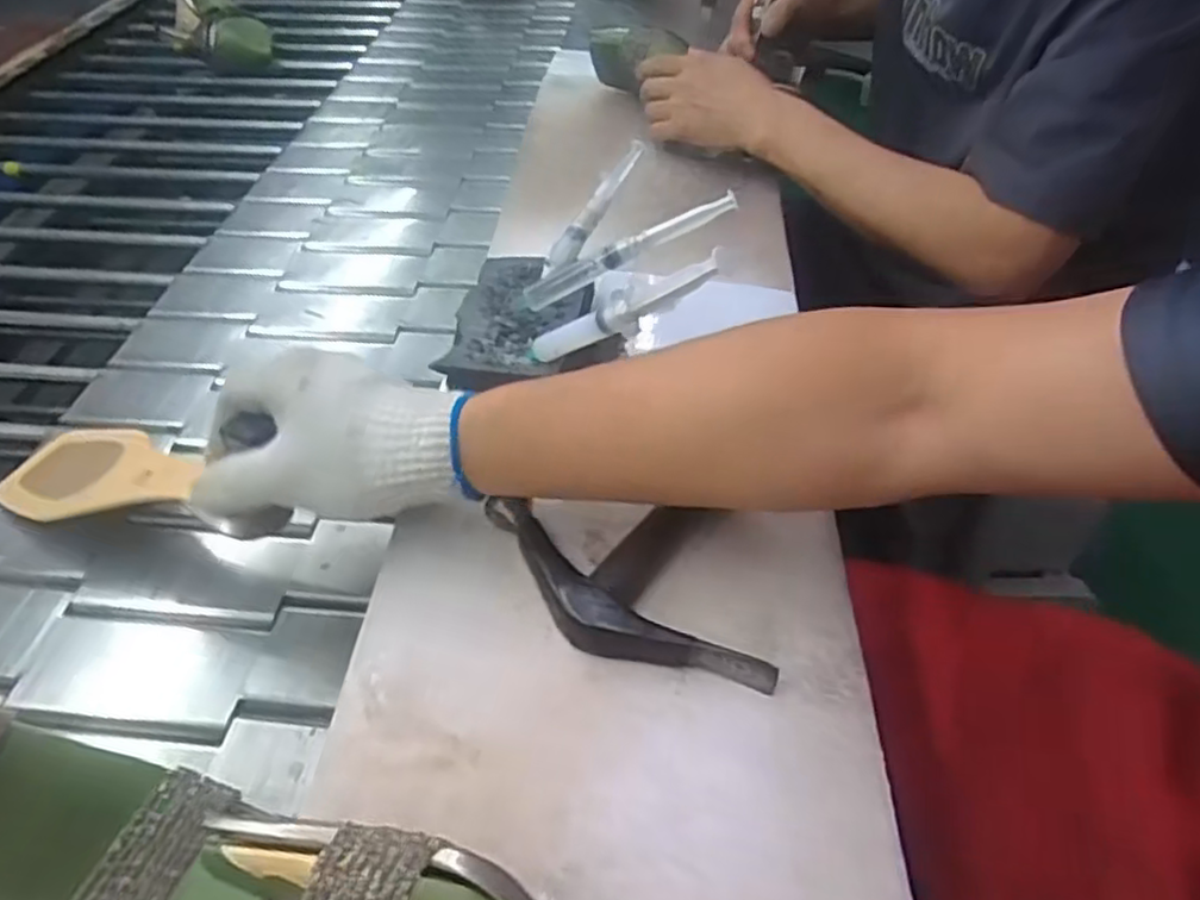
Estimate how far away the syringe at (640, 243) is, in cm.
54.1
